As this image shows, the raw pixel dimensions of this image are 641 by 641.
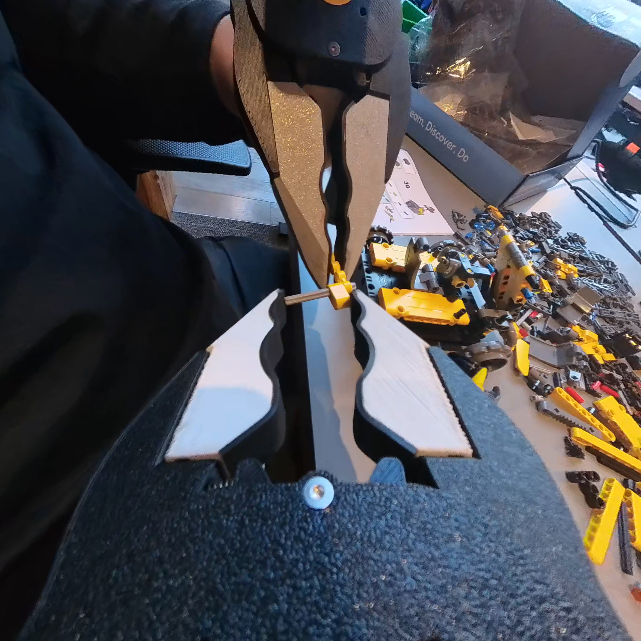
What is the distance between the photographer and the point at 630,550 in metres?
0.18

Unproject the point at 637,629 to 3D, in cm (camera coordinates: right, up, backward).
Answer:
(19.1, -18.6, -16.2)

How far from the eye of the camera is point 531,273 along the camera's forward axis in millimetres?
186

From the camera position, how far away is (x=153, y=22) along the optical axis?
18.8 centimetres

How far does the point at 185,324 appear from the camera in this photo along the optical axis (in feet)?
0.53

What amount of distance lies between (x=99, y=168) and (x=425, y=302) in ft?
0.74

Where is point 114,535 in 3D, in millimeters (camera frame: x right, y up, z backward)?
(-37, -39, -49)

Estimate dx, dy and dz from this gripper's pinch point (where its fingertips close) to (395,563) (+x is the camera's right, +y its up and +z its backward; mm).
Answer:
(12, -53, 110)

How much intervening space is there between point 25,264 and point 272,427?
11.0 cm

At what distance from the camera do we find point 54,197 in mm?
117

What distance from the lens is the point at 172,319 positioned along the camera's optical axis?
152mm

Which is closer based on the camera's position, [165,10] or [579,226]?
[165,10]

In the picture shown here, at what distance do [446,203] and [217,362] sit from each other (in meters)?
0.40

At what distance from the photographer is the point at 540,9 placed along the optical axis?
13.25 inches

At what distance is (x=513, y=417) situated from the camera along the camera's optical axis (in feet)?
0.72

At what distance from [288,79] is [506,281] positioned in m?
0.22

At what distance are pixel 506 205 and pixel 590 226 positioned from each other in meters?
0.20

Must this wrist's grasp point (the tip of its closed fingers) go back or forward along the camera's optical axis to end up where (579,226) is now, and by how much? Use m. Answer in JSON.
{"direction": "forward", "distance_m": 0.308}

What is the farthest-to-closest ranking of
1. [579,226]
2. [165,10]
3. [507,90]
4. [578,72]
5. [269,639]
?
1. [579,226]
2. [507,90]
3. [578,72]
4. [165,10]
5. [269,639]

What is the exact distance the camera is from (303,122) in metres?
0.13

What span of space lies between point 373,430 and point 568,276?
16.74 inches

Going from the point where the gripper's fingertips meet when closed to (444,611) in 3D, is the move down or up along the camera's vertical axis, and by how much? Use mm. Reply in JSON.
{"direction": "down", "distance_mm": 56}

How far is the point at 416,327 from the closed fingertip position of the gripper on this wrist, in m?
0.10

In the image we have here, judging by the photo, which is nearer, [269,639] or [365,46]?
[269,639]

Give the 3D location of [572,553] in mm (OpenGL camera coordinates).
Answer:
(44, -41, -47)

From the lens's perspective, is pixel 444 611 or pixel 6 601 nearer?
pixel 444 611

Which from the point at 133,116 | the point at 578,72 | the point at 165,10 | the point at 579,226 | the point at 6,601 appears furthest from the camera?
the point at 579,226
